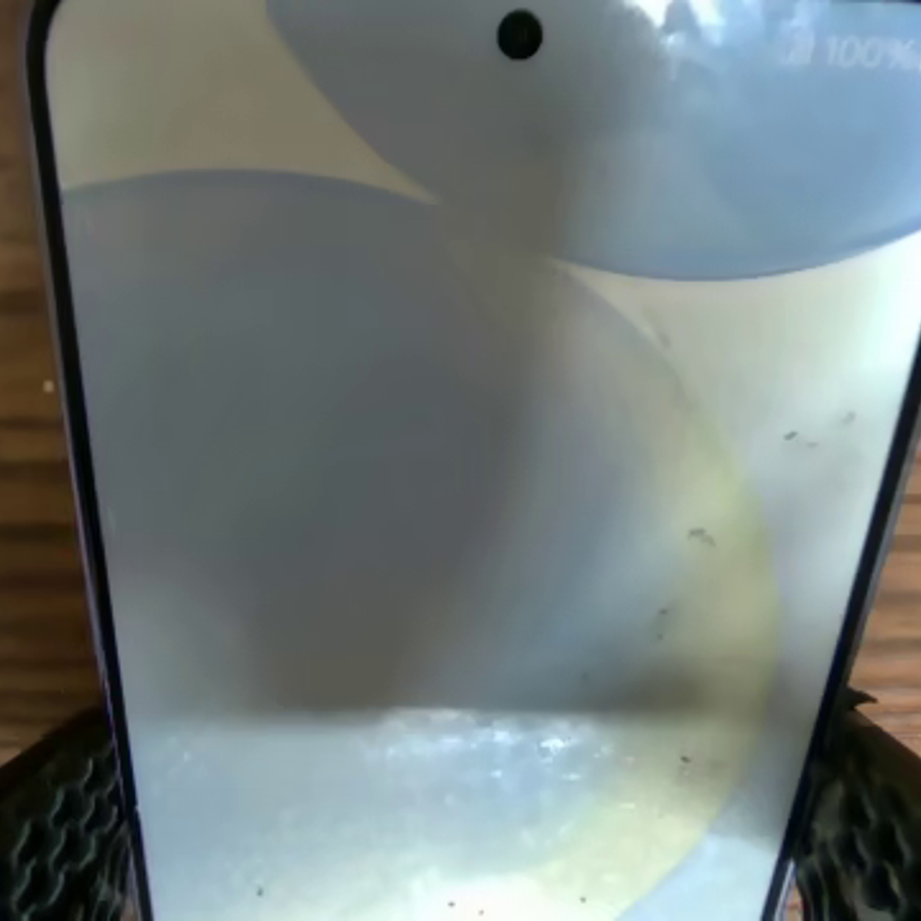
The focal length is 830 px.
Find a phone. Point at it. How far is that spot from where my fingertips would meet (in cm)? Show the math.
Where the fingertips would meet: pixel (424, 756), depth ≈ 9.5 cm
Phone: pixel (507, 257), depth ≈ 6.8 cm
Ahead = object depth - fingertip depth = 6.8 - 9.5 = -2.7 cm
Right of the fingertips ≈ 0.7 cm
Down from the fingertips ≈ -5.0 cm
Total distance = √(ahead² + right² + down²) = √((-2.7)² + 0.7² + (-5.0)²) = 5.7 cm
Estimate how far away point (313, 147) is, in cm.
6.4
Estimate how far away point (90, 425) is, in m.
0.074
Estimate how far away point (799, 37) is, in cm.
6.1
